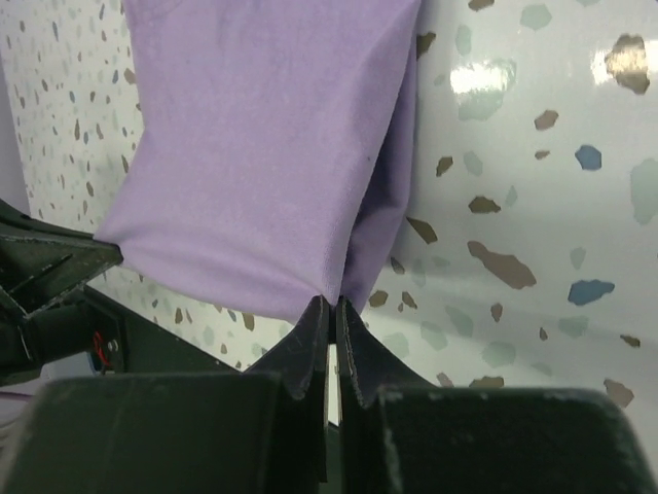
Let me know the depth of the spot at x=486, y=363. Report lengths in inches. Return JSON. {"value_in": 7.2}
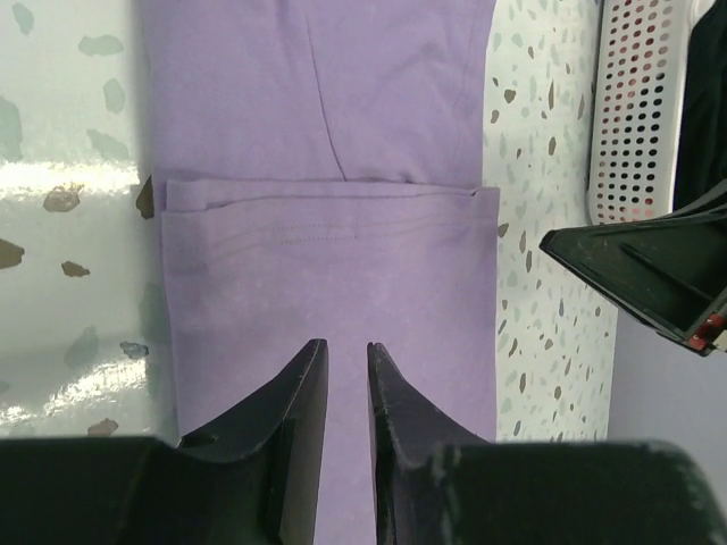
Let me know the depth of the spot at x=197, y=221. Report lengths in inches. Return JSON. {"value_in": 7.1}
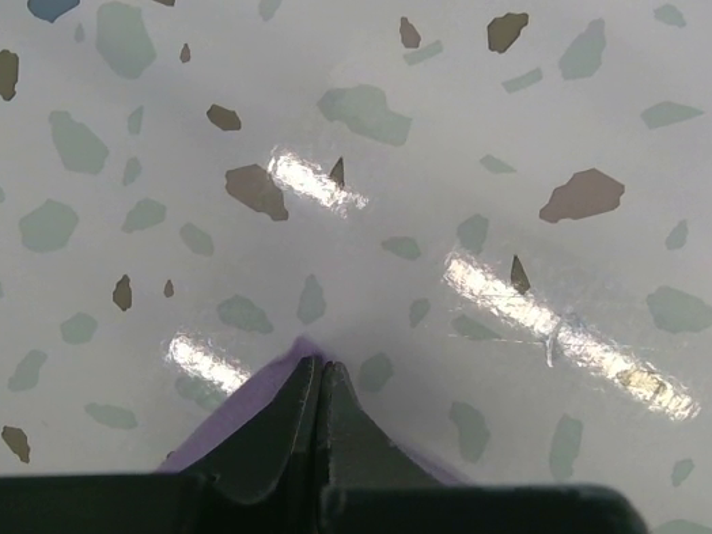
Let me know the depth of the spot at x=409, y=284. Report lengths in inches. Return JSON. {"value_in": 5.9}
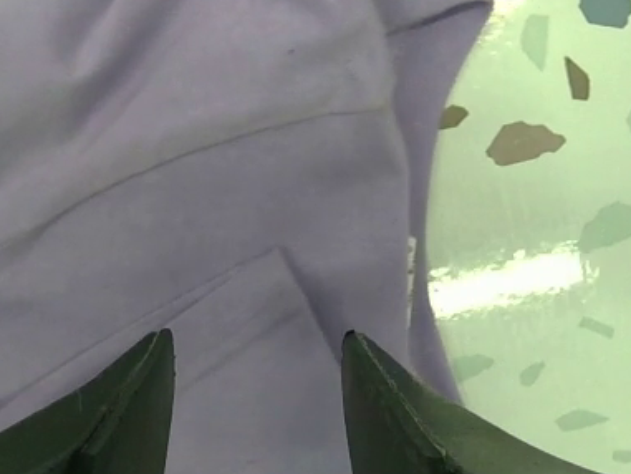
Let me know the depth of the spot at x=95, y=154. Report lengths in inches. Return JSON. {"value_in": 7.7}
